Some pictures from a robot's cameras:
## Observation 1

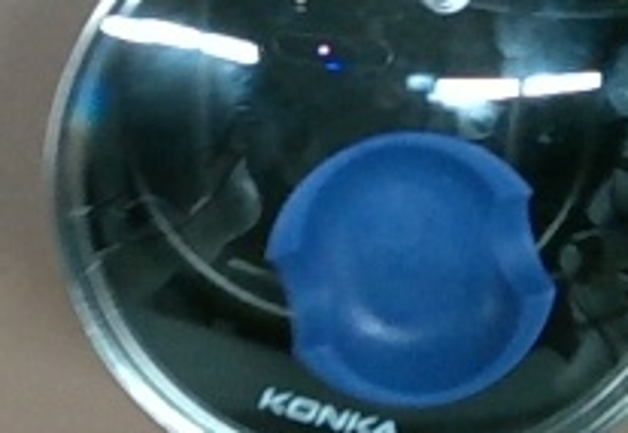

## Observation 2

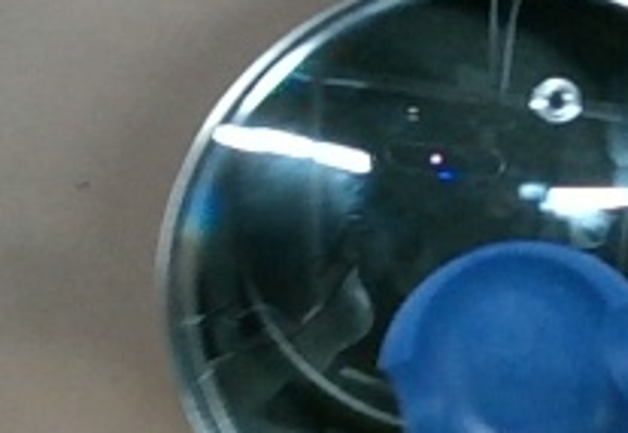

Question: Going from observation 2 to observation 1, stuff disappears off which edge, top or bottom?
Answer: top

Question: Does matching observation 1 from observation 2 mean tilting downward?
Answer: yes

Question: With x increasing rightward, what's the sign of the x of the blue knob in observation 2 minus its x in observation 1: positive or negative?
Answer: positive

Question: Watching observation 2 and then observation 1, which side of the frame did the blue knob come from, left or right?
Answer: right

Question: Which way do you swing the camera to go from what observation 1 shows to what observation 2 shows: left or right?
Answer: left

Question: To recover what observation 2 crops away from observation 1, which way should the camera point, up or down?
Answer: down

